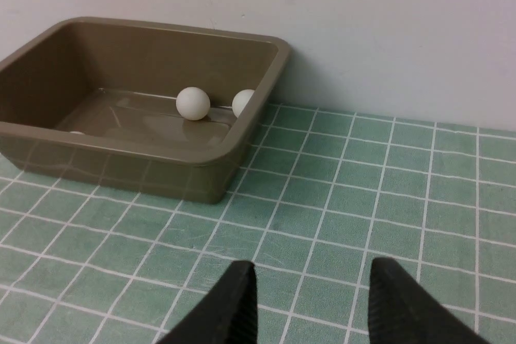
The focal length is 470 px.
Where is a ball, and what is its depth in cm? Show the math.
Pixel: (192, 101)
Edges: (175, 103), (209, 103)
Apparent size = 209 - 175 = 34 px
True size ≈ 4.0 cm
Depth = focal length × true size / apparent size = 470 × 4.0 / 34 = 55.3 cm
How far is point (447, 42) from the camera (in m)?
0.505
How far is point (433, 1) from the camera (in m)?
0.478
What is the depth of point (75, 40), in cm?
59.3
